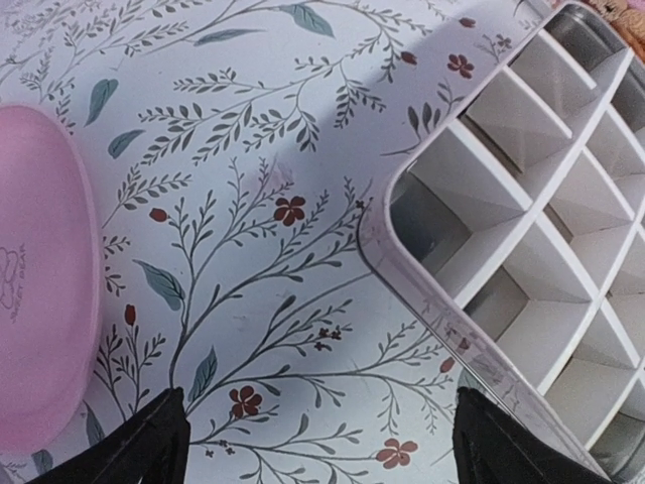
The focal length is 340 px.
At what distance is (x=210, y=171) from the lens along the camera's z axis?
156mm

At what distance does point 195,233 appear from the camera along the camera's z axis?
15.2 centimetres

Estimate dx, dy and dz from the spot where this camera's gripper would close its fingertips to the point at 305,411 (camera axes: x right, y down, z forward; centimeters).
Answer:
(-0.7, 2.7, 4.8)

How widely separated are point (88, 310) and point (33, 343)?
51 millimetres

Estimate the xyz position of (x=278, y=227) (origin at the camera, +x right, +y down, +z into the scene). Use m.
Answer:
(-0.018, -0.004, 0.153)

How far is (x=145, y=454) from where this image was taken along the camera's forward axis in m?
0.07

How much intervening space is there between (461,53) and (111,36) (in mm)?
219

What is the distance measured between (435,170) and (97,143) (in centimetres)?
17.4

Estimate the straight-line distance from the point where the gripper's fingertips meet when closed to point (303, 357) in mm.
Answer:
52

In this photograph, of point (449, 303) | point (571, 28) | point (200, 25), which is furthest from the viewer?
point (200, 25)

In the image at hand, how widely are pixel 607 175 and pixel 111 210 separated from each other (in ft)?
0.77

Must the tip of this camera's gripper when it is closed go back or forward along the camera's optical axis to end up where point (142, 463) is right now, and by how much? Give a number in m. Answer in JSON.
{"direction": "back", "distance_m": 0.031}

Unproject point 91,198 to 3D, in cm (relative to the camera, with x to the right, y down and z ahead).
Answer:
(-9.8, -1.7, 12.4)

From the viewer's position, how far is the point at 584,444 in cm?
9.1

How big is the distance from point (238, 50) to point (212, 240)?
10.5 centimetres

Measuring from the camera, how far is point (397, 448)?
0.14m

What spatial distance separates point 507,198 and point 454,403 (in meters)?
0.10

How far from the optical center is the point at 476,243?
0.13 meters

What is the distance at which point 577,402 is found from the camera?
0.11 metres

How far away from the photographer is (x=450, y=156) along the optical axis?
11.9 cm

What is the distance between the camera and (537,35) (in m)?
0.12

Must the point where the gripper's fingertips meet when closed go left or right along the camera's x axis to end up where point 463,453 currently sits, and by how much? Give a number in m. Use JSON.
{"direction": "right", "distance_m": 0.042}

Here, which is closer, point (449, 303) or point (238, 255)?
point (449, 303)

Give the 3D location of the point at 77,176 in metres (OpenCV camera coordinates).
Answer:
(-0.116, -0.029, 0.134)

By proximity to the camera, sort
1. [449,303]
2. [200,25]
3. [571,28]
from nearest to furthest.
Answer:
[449,303] → [571,28] → [200,25]

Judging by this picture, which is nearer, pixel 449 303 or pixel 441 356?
pixel 449 303

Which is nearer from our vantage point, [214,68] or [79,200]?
[79,200]
